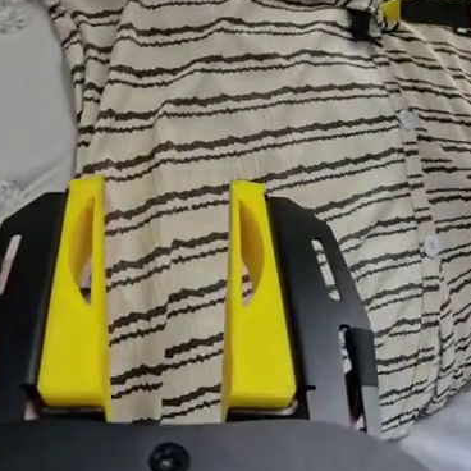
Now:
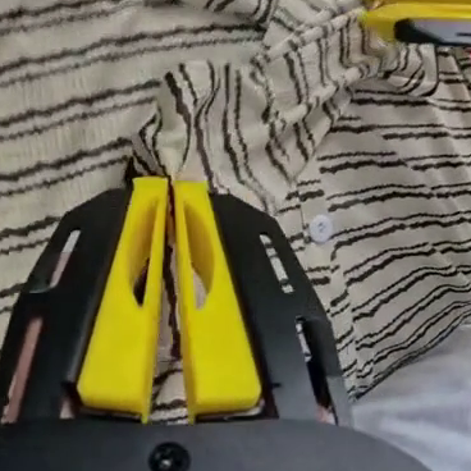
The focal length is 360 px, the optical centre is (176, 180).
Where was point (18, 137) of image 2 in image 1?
[221, 158]
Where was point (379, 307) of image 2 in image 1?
[470, 315]
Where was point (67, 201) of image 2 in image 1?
hidden
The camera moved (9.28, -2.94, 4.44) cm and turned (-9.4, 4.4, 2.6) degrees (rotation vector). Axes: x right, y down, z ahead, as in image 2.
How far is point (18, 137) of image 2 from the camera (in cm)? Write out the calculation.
In image 1: (221, 158)
Lens distortion: too large to triangulate
Depth: about 17.6 cm
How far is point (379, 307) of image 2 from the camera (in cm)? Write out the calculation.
In image 1: (470, 315)
Lens distortion: too large to triangulate
Depth: about 23.1 cm
